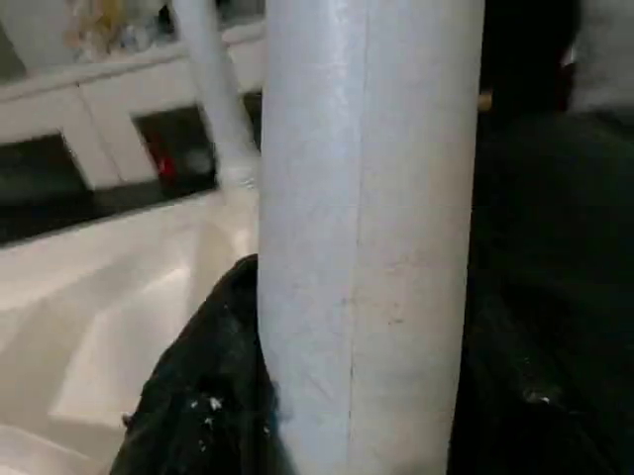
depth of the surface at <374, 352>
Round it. 3 in
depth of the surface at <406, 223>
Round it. 3 in
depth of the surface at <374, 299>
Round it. 3 in
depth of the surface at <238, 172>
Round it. 19 in
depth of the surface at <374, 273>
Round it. 3 in
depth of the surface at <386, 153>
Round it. 3 in
